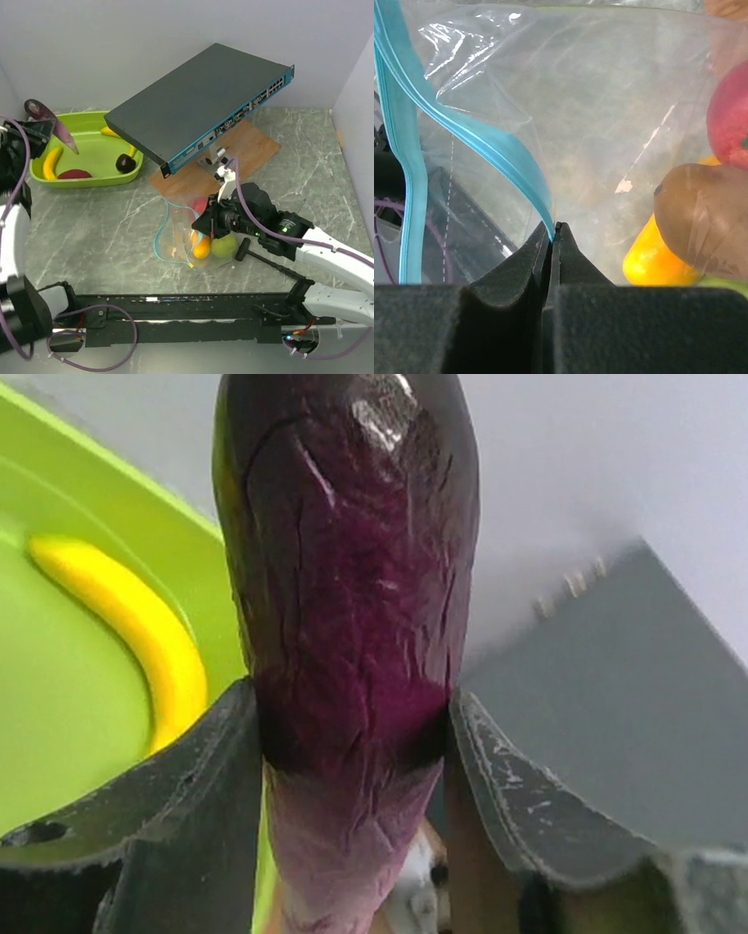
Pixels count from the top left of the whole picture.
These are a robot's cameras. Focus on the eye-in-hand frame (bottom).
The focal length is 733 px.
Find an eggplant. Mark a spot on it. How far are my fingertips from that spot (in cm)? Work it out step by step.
Where the fingertips would meet: pixel (362, 701), depth ≈ 14.9 cm
Eggplant: pixel (349, 544), depth ≈ 11.2 cm
Forward = object depth - fingertip depth = 11.2 - 14.9 = -3.7 cm
Right of the fingertips ≈ 0.0 cm
Down from the fingertips ≈ -2.8 cm
Distance = sqrt(forward^2 + right^2 + down^2) = sqrt((-3.7)^2 + 0.0^2 + (-2.8)^2) = 4.6 cm
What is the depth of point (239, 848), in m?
0.103
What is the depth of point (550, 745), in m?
0.325
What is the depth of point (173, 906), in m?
0.072
